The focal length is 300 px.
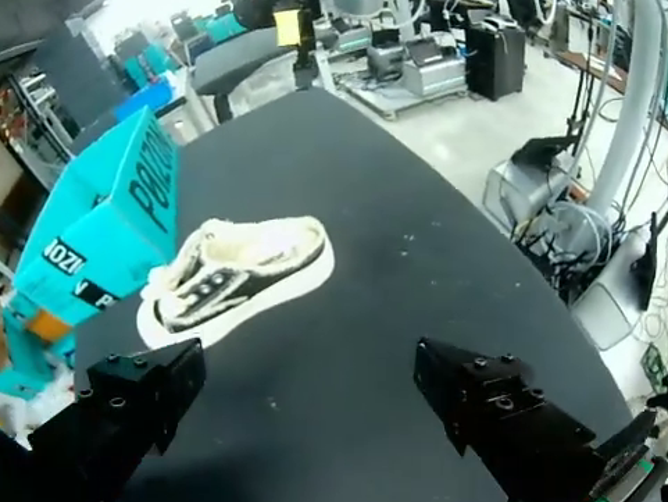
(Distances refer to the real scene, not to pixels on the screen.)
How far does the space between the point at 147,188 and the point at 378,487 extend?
1.635 feet

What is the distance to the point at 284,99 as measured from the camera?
0.666 metres

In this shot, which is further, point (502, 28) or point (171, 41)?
point (171, 41)

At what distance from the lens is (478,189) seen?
1282 millimetres

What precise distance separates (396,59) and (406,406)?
2407 mm

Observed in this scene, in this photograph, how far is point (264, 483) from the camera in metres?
0.213

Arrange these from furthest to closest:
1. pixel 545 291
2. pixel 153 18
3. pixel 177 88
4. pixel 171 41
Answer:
pixel 171 41
pixel 153 18
pixel 177 88
pixel 545 291

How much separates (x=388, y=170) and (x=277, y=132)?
272 millimetres

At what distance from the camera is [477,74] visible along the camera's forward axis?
66.72 inches

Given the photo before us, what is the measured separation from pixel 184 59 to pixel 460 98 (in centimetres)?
469.8

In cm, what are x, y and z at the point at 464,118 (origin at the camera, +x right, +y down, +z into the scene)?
(87.1, -84.8, 165.0)

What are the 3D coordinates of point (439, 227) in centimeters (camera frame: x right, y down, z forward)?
(13.0, -2.8, 34.4)

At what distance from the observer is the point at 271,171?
48.1 cm

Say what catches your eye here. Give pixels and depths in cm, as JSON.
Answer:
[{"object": "shoe", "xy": [238, 273], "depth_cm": 26.0}]

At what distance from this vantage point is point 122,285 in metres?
0.372

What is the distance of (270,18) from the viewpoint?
0.290m

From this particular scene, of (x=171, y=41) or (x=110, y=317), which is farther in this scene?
(x=171, y=41)

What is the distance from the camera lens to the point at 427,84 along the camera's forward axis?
65.75 inches
